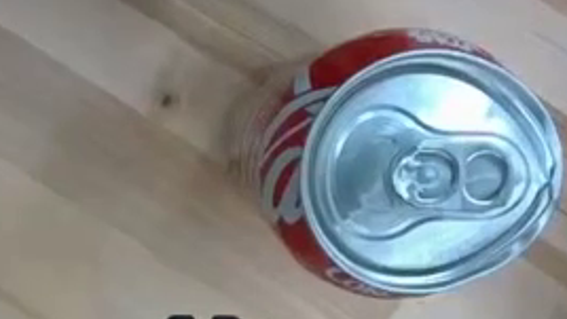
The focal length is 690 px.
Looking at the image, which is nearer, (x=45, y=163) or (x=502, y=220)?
(x=502, y=220)

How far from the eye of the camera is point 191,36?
0.266 m

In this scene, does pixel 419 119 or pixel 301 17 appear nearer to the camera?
pixel 419 119

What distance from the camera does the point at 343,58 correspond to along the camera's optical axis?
16.2 cm

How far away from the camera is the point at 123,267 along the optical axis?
268 millimetres

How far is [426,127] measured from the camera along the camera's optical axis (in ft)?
0.507

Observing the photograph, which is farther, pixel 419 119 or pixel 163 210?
pixel 163 210

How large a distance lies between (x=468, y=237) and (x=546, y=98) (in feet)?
0.510

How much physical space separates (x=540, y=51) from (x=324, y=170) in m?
0.169

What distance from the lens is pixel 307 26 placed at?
0.274 metres

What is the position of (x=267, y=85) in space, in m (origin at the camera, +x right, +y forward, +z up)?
(-0.007, 0.273, 0.028)

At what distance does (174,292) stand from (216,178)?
4.9cm

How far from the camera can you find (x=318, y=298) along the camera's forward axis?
0.285m

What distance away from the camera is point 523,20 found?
0.290 metres

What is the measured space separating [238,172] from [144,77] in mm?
52

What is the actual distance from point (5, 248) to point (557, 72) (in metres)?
0.226

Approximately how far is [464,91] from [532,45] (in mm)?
148

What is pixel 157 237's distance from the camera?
27.0cm

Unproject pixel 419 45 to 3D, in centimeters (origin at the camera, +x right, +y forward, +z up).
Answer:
(2.8, 16.0, 2.4)

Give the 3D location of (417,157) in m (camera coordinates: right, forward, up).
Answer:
(0.027, 0.154, 0.000)

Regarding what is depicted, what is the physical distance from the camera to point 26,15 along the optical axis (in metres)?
0.253
